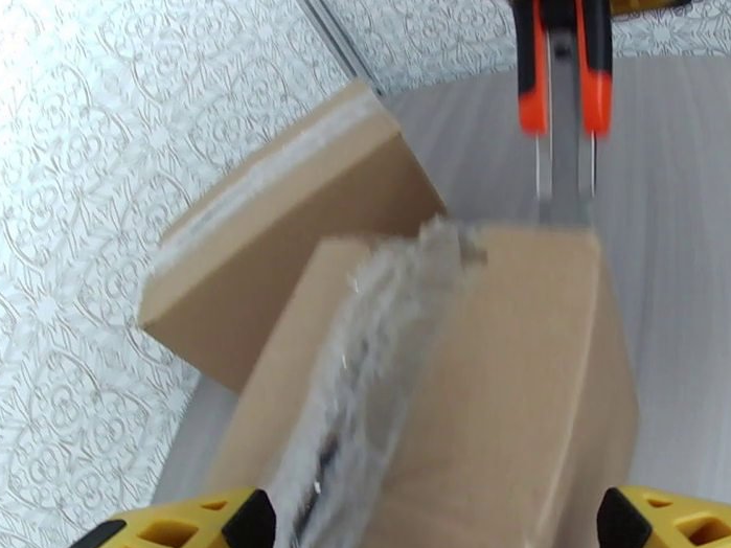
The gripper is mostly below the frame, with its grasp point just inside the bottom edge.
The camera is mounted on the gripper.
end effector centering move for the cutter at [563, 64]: Right 4 cm, then up 10 cm.
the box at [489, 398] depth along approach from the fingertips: 4 cm.
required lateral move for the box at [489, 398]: Right.
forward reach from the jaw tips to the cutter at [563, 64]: 8 cm.
